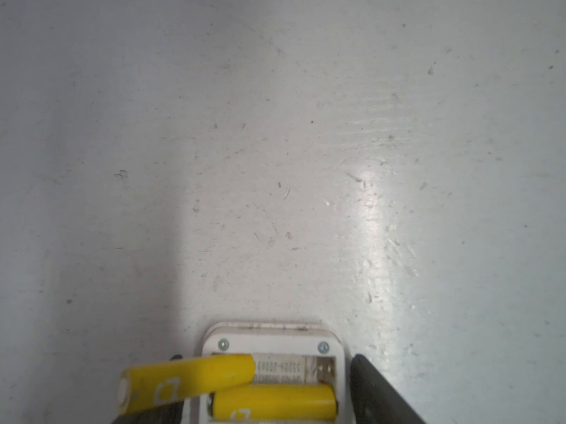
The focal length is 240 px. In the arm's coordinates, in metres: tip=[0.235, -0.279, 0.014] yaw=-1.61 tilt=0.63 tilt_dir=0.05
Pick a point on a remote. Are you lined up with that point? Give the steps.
Remote: pixel (273, 339)
Where the gripper would land if lowered vertically: (261, 369)
Offset right in the picture ≈ 0.006 m
Offset up in the picture ≈ 0.011 m
Picture right, in the arm's axes = (cos(yaw), sin(yaw)) = (cos(-1.61), sin(-1.61)) = (-0.039, -0.999)
Picture up, in the arm's axes = (-sin(yaw), cos(yaw)) = (0.999, -0.039)
Move = offset right × picture right + offset up × picture up = 0.006 × (-0.039, -0.999) + 0.011 × (0.999, -0.039) = (0.011, -0.006) m
New position = tip + move = (0.235, -0.279) + (0.011, -0.006) = (0.246, -0.285) m
Length of the move = √(0.011² + (-0.006)²) = 0.013 m
Lined up (within 0.02 m)? 0.013 < 0.02, so yes
